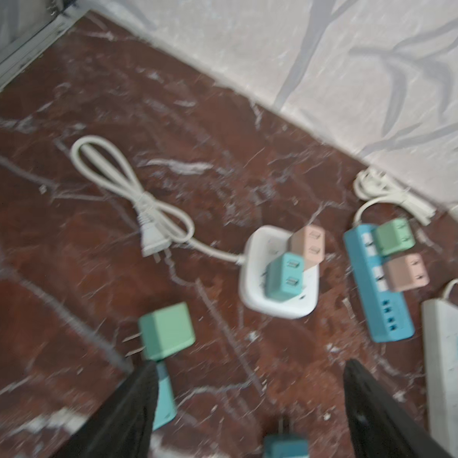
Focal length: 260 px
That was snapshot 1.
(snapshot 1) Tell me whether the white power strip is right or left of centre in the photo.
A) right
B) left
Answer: A)
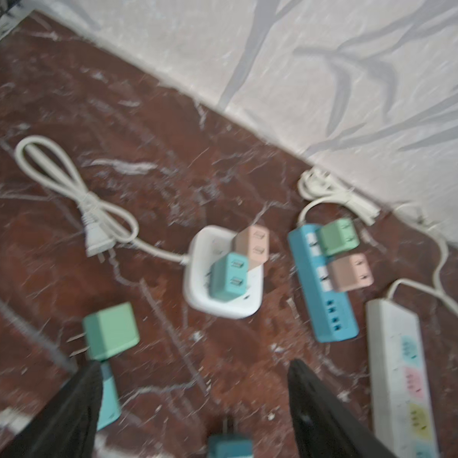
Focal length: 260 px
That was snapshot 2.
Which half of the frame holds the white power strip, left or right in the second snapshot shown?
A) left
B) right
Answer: B)
